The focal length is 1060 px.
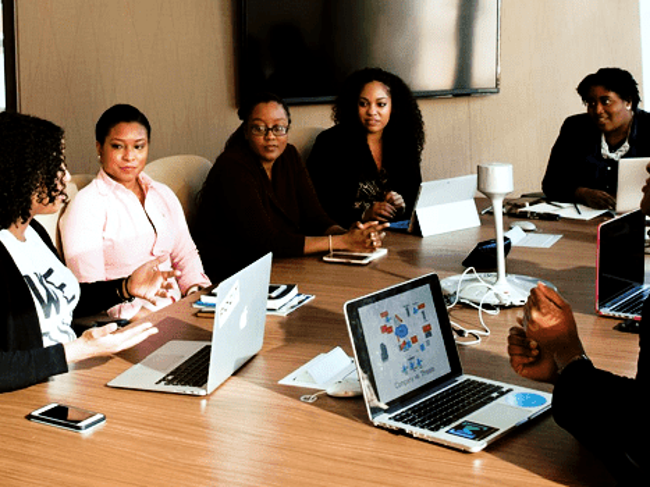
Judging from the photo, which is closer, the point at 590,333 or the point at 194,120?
the point at 590,333

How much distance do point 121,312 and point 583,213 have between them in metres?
1.91

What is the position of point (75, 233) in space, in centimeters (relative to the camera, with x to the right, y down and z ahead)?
(-74, -3, 310)

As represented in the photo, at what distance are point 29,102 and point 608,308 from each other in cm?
307

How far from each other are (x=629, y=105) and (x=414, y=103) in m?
0.90

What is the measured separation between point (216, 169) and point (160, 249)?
1.66 ft

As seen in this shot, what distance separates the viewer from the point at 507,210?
4246 millimetres

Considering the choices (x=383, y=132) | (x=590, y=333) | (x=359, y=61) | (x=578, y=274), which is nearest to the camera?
(x=590, y=333)

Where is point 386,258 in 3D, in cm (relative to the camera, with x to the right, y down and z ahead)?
(19, 5, 331)

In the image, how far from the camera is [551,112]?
617 centimetres

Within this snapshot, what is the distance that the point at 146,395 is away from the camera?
1897 mm

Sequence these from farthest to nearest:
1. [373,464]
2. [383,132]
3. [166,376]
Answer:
[383,132]
[166,376]
[373,464]

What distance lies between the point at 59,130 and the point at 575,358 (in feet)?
4.33

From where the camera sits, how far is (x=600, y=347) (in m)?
2.21

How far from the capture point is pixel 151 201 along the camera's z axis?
131 inches

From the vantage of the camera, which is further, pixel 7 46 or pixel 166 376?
pixel 7 46

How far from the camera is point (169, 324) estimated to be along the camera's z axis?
2.42 meters

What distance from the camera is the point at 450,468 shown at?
5.10 ft

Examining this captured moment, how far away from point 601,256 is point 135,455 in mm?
1302

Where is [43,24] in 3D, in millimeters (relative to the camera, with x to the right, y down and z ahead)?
(-1264, -986, 4702)

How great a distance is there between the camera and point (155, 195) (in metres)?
3.36

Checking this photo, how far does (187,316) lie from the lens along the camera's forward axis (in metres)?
2.51

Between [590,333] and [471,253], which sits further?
[471,253]
